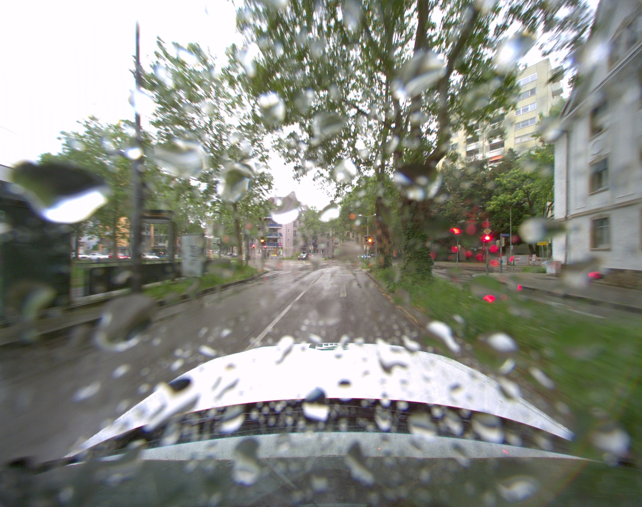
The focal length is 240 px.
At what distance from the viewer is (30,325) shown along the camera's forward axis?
4681 millimetres

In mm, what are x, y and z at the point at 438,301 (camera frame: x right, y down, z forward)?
(2712, 1180, 5780)

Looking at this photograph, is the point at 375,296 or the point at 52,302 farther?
the point at 375,296

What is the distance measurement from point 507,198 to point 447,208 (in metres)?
8.56

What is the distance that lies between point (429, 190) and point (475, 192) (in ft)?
126

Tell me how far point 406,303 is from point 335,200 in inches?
479

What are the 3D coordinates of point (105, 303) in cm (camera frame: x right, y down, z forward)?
(-606, 140, 661)

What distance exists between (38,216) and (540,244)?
3163 centimetres

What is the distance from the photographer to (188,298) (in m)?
8.40

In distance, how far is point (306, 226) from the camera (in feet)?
235

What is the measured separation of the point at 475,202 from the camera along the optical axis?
41361 millimetres

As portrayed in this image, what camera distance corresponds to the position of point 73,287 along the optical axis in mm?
5968

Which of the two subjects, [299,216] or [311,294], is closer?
[311,294]

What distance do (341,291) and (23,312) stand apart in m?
8.32

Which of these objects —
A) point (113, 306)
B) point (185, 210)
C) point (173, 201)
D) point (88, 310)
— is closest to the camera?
point (88, 310)

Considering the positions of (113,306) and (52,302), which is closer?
(52,302)

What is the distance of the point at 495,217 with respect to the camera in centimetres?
3750

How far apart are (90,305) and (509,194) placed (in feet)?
149

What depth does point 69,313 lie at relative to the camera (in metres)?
5.56

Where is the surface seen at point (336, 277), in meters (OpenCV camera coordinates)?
(0.69, 1.61, 15.60)

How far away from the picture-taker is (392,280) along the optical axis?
9.35 metres

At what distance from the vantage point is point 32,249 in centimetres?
499

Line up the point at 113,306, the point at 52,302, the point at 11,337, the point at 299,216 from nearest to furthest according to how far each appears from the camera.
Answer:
the point at 11,337 < the point at 52,302 < the point at 113,306 < the point at 299,216
